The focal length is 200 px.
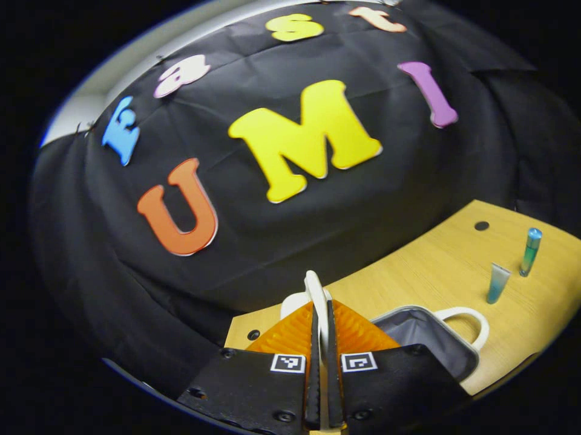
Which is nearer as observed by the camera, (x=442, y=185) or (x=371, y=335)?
(x=371, y=335)

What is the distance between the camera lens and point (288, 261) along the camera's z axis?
55.7 centimetres

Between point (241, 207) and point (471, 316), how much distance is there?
62.0 cm

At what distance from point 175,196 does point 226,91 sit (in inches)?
15.24

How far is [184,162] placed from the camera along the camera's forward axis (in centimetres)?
49.3

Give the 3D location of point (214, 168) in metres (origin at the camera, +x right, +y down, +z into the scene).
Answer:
(-0.216, -0.153, 0.492)

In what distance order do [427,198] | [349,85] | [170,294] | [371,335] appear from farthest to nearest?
1. [170,294]
2. [427,198]
3. [349,85]
4. [371,335]

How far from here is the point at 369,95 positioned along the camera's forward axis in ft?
1.307

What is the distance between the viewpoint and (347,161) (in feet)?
1.513

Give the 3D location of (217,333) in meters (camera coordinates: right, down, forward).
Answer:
(-0.355, 0.571, 0.665)

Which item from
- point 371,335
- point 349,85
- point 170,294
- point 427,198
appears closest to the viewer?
point 371,335

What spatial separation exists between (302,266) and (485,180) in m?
0.779

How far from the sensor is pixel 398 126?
0.417 meters

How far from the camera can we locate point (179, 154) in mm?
488

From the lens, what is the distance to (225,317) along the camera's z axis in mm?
650

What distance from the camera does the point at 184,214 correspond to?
53.6 centimetres

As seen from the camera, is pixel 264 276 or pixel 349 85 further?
pixel 264 276

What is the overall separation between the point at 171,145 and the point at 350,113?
1.775 feet

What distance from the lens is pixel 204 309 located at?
0.633 m

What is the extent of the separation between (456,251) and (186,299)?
37.35 inches

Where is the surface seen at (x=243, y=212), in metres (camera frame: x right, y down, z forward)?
(-0.130, -0.016, 0.520)

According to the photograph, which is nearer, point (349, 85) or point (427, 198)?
point (349, 85)

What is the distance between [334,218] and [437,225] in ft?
1.229
